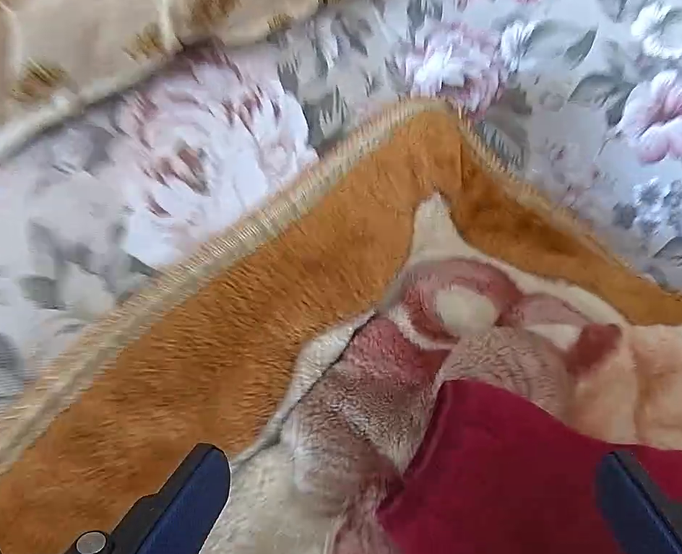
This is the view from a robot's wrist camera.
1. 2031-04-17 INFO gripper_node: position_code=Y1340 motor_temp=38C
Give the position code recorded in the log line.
Y1340
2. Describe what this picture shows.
A thick, plush blanket with an orange-brown border lies on pale floral fabric, with a dark red cloth on top of it and two dark gripper fingers at the bottom edge.
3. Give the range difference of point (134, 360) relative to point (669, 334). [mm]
-58 millimetres
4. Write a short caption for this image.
Plush blanket and red cloth on floral fabric
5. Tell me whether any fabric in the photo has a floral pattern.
Yes, it does.
